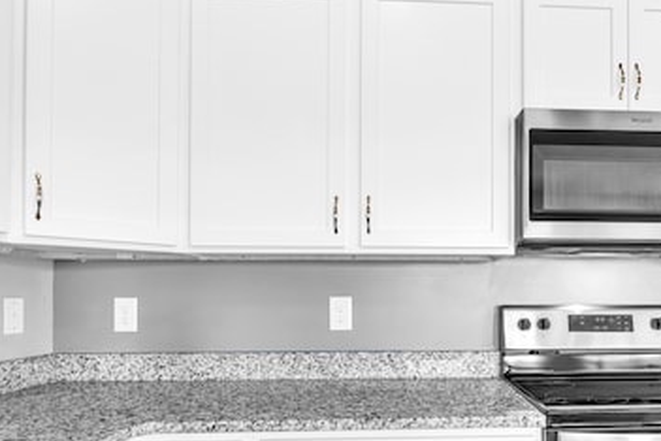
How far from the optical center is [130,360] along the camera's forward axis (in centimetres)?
240

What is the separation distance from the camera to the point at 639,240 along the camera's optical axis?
1951 millimetres

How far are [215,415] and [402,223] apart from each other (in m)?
0.80

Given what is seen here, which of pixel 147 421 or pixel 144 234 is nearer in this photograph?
pixel 147 421

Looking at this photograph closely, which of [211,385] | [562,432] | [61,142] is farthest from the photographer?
[211,385]

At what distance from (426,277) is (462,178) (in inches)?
18.2

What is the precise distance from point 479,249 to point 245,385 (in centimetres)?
91

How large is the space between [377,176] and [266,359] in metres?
0.78

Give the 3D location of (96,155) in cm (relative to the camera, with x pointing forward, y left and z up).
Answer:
(197, 64, 17)

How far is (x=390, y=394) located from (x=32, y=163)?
3.82 ft

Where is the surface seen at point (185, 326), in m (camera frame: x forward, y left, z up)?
(2.42, 0.51, -0.39)

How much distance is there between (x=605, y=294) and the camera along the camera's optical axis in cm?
229

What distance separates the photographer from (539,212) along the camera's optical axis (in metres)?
1.96

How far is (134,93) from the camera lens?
2.05 m

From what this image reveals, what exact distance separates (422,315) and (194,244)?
832 mm

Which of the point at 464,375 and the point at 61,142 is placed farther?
the point at 464,375

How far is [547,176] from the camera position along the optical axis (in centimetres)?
197

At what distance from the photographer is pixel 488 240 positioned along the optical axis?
2035mm

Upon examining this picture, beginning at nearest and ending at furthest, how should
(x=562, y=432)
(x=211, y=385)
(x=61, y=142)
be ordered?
(x=562, y=432) < (x=61, y=142) < (x=211, y=385)

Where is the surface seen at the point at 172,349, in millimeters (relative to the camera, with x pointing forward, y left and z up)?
(2406, 556, -469)

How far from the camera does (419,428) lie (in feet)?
5.40

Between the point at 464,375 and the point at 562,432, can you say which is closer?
the point at 562,432

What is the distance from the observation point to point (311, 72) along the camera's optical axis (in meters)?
2.13
